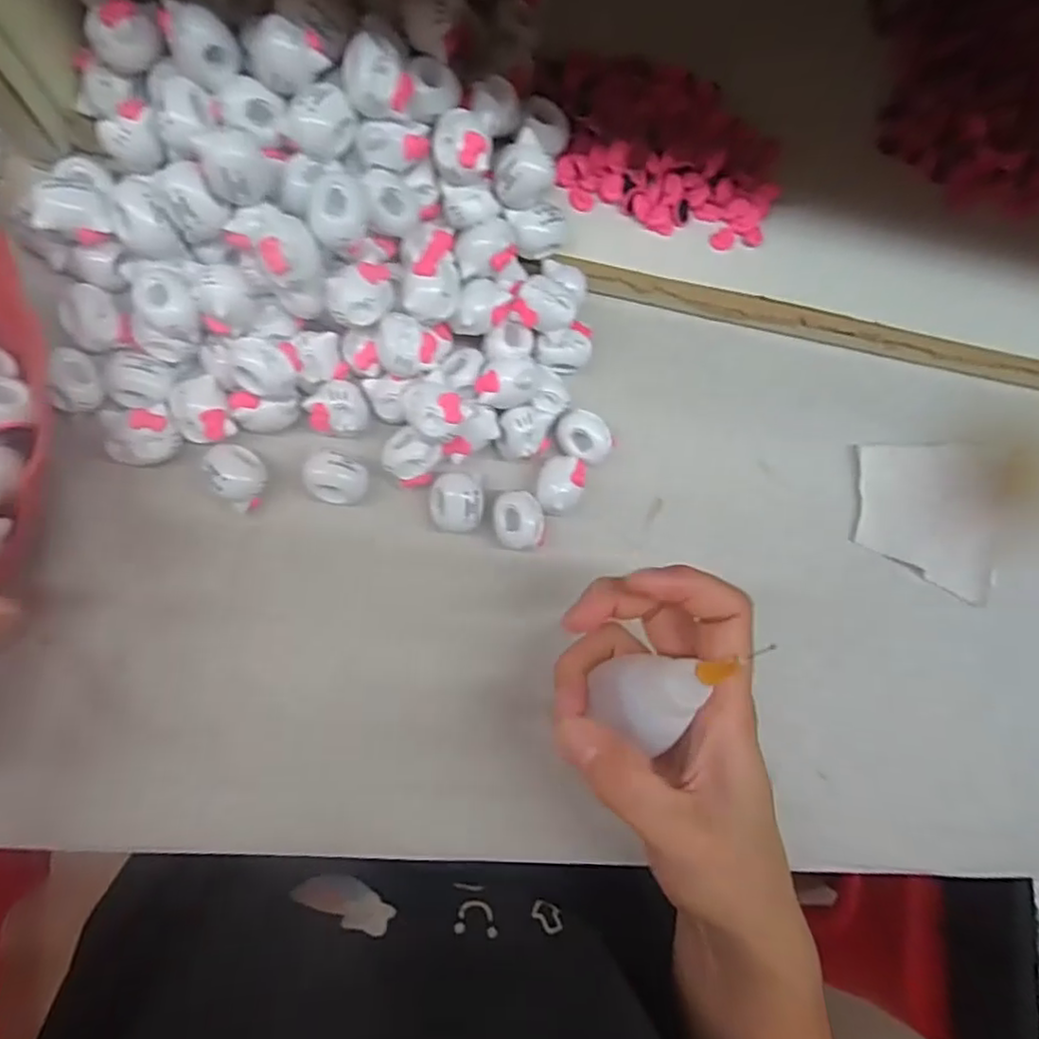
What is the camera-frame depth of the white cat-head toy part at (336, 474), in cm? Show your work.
Edges: (302, 478), (370, 478)
True size parallel to the image plane ≈ 2.8 cm
Apparent size = 370 - 302 = 68 px
Focal length ≈ 650 px
Depth = focal length · true size / apparent size = 650 · 2.8 / 68 = 26.8 cm
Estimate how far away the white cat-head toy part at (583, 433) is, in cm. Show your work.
Edges: (554, 436), (612, 436)
True size parallel to the image plane ≈ 2.6 cm
Apparent size = 612 - 554 = 58 px
Depth = focal length · true size / apparent size = 650 · 2.6 / 58 = 29.1 cm
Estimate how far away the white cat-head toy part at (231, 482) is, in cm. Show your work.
Edges: (237, 444), (237, 510)
True size parallel to the image plane ≈ 2.6 cm
Apparent size = 510 - 444 = 66 px
Depth = focal length · true size / apparent size = 650 · 2.6 / 66 = 25.6 cm
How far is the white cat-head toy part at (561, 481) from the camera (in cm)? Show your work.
Edges: (559, 455), (559, 515)
True size parallel to the image plane ≈ 2.6 cm
Apparent size = 515 - 455 = 60 px
Depth = focal length · true size / apparent size = 650 · 2.6 / 60 = 28.2 cm
